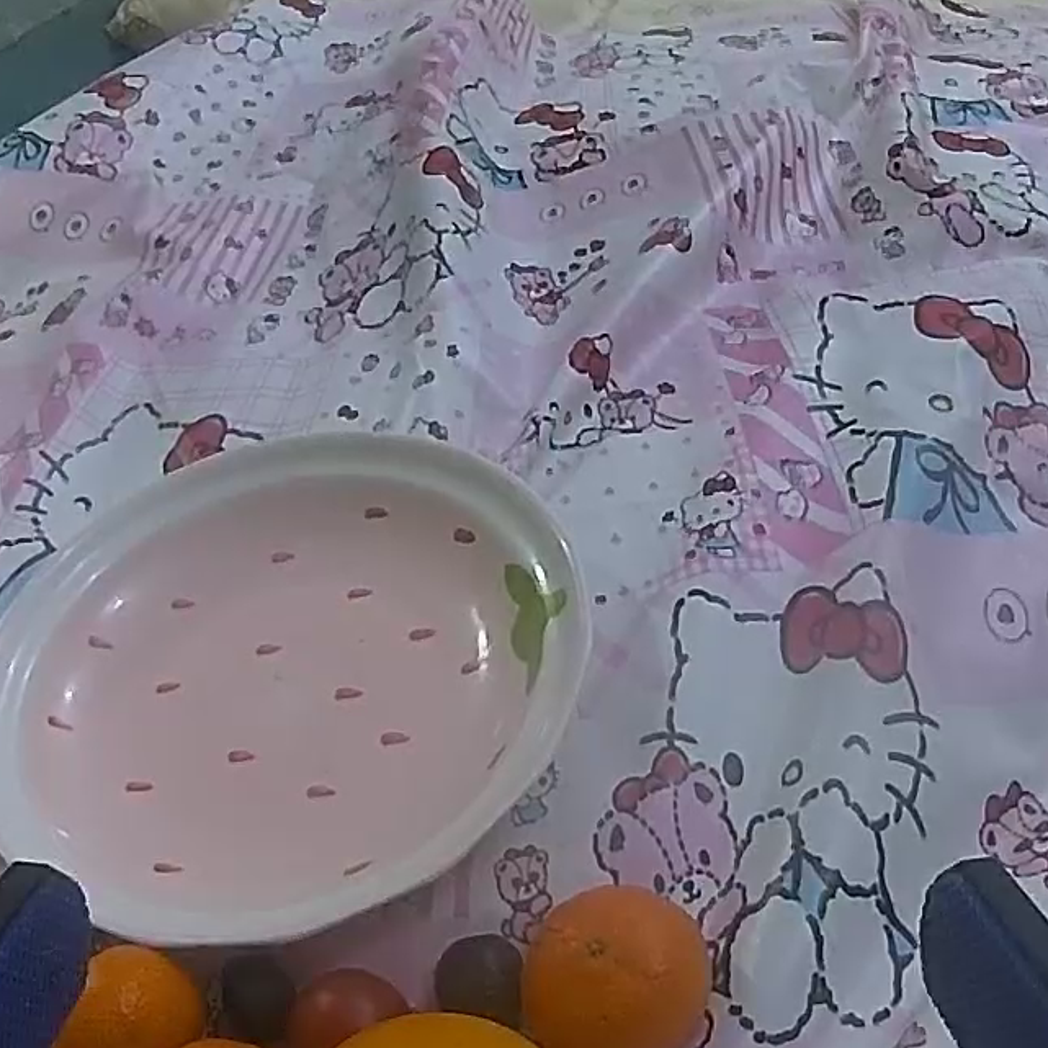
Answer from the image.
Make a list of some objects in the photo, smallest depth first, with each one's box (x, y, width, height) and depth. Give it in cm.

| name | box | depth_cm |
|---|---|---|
| dark purple grape | [435, 934, 88, 96] | 22.9 |
| dark purple grape | [214, 952, 82, 96] | 22.9 |

